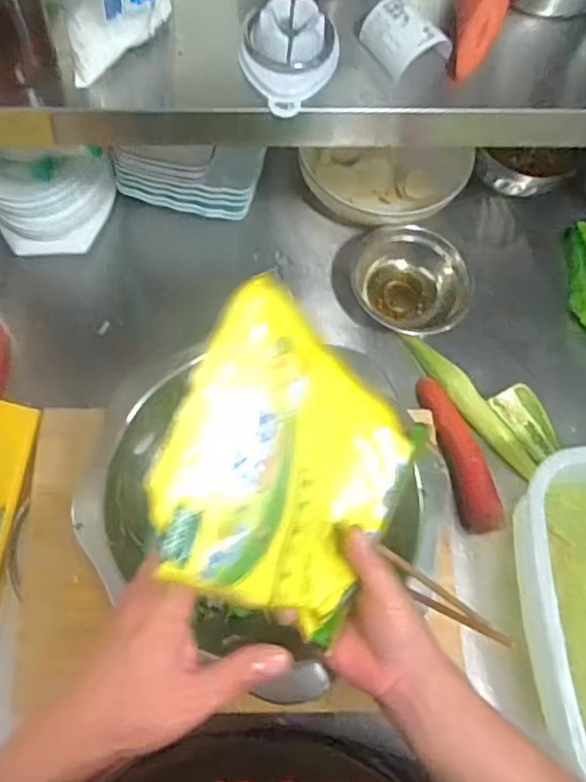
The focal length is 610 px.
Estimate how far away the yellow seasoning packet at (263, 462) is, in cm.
37.1
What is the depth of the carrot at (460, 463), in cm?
70.3
